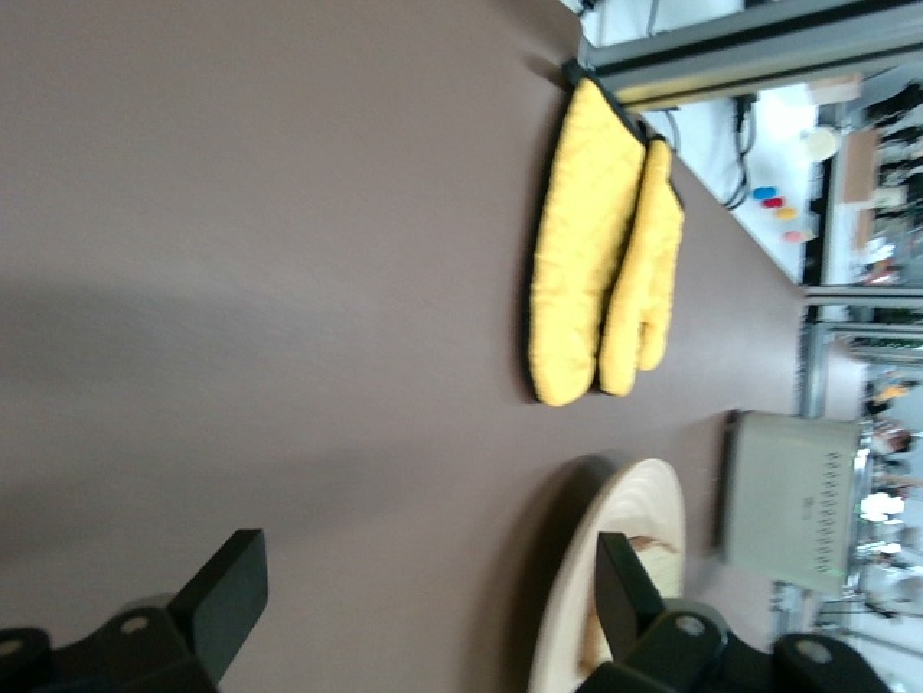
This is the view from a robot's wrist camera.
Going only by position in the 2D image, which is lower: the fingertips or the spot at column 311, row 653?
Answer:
The spot at column 311, row 653.
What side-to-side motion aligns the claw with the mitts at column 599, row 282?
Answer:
Right 114 mm.
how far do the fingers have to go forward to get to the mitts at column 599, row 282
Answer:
Around 283 mm.
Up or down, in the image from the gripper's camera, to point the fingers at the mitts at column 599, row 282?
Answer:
Up.
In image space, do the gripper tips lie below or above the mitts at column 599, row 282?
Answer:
Below.
